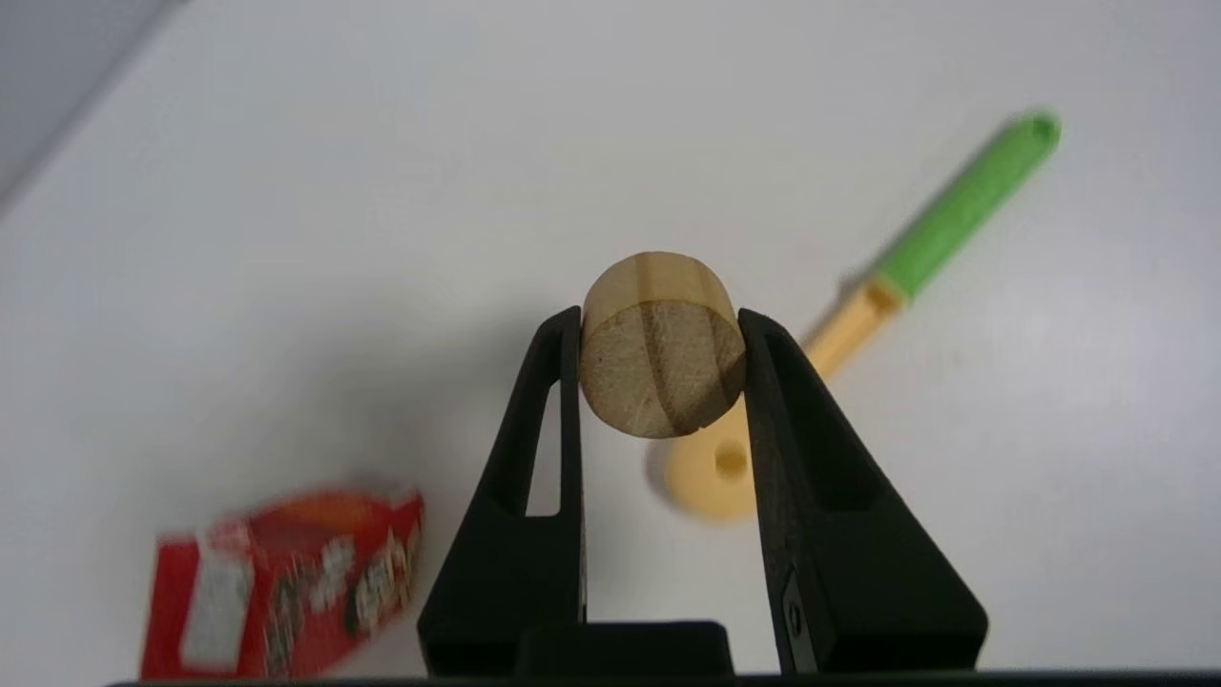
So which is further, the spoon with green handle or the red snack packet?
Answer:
spoon with green handle
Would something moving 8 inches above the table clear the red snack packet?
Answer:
Yes.
